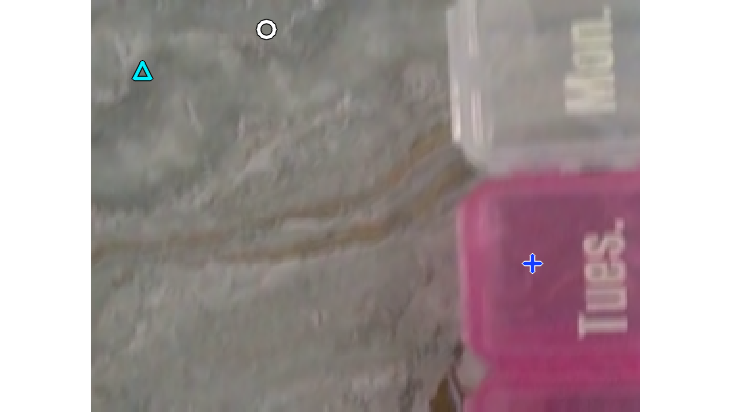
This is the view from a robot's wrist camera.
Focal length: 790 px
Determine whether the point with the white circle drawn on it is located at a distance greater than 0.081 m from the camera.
Yes
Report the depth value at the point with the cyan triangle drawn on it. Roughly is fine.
0.15 m
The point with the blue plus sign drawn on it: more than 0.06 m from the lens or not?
Yes
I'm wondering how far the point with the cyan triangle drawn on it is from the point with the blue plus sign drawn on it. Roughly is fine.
0.08 m
